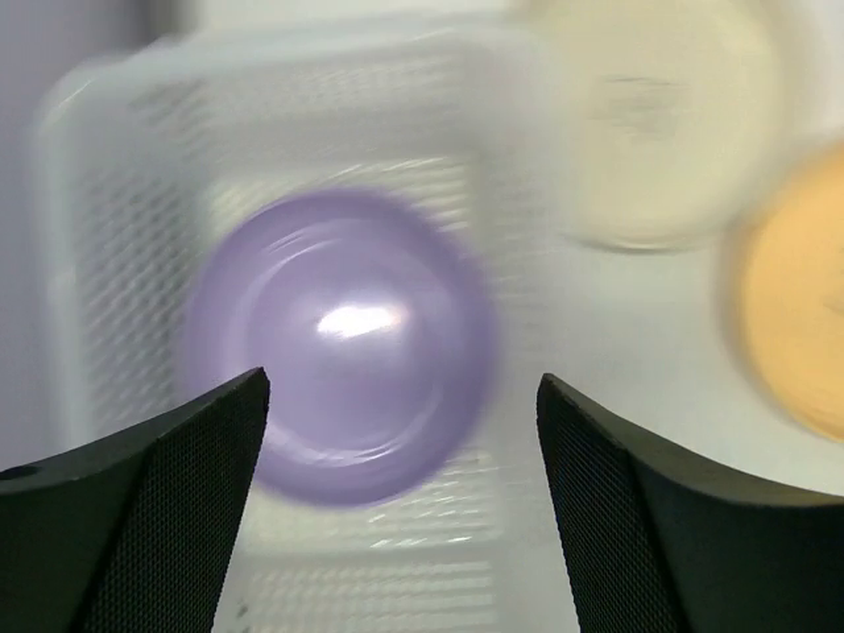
From the jaws, the purple plate at 340,343 is off to the left as seen in the photo.
Moving the bin at 119,264 over to the purple plate at 340,343 requires a horizontal shift in the frame to the right.
